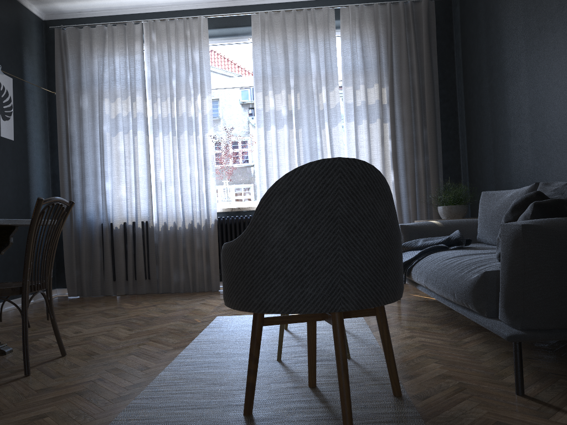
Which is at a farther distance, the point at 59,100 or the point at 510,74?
the point at 59,100

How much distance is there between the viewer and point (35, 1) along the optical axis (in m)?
4.92

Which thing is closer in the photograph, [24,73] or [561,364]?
[561,364]

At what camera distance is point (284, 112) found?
4930 millimetres

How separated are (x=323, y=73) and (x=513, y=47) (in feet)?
6.02

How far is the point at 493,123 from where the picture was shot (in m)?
4.10

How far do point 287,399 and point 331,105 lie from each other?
142 inches

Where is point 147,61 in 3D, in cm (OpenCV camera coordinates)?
(-139, -162, 500)

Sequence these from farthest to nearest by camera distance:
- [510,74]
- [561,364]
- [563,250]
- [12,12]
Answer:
[12,12], [510,74], [561,364], [563,250]

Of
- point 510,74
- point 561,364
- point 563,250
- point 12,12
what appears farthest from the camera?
point 12,12

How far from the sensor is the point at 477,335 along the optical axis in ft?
8.40

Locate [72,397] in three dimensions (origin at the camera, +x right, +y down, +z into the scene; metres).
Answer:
(-0.81, 0.68, 1.89)

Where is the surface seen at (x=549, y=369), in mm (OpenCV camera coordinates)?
(1047, 589, 1932)

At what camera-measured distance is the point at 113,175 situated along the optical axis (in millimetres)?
4998

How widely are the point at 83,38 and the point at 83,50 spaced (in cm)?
12

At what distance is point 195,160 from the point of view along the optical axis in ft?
16.3

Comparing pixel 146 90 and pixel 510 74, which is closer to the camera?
pixel 510 74

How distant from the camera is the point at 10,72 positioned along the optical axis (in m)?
4.61

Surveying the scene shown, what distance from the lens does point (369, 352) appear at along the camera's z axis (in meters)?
2.32

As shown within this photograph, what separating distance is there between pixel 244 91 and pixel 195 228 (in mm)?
1605

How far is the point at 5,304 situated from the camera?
4315 mm

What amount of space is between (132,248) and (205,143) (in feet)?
4.28

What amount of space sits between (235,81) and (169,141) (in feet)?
3.34
